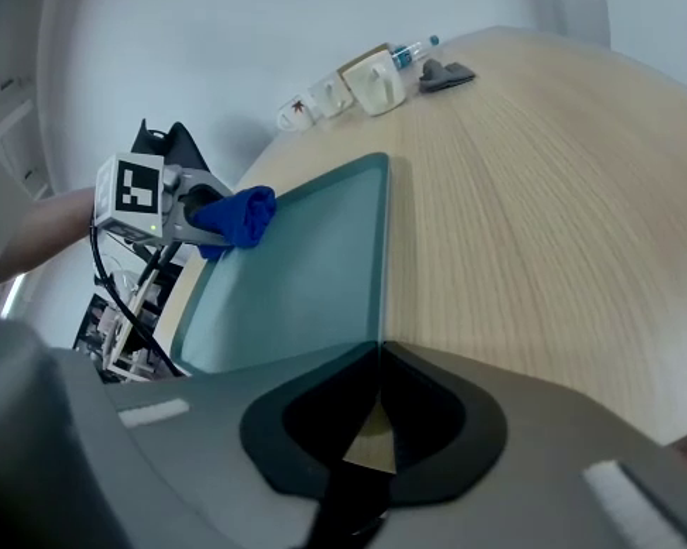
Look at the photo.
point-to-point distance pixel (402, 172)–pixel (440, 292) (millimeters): 128
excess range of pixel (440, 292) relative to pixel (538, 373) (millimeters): 45
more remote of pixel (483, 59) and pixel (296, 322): pixel (483, 59)
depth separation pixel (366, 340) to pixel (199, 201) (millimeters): 157
